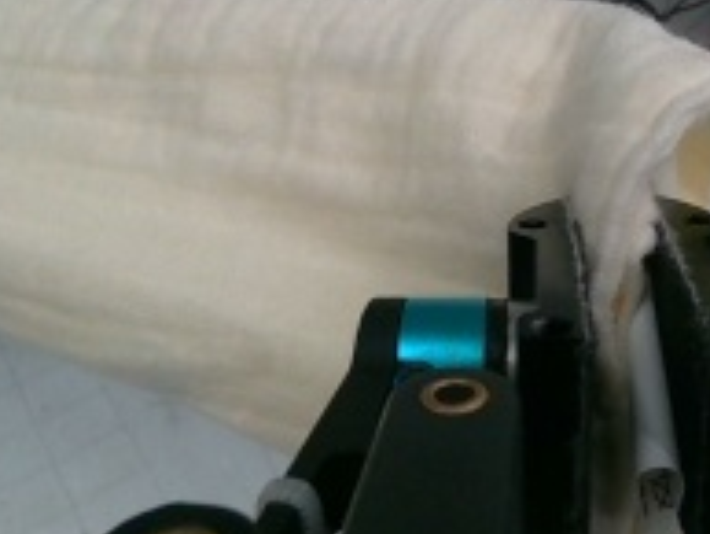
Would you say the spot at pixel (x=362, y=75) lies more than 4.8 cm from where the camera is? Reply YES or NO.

YES.

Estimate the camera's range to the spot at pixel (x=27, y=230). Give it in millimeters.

138

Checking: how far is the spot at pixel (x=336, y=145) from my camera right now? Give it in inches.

5

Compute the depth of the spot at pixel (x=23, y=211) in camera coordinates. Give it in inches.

5

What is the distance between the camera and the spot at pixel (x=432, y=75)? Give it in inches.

4

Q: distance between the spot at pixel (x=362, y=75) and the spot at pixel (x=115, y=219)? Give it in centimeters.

5

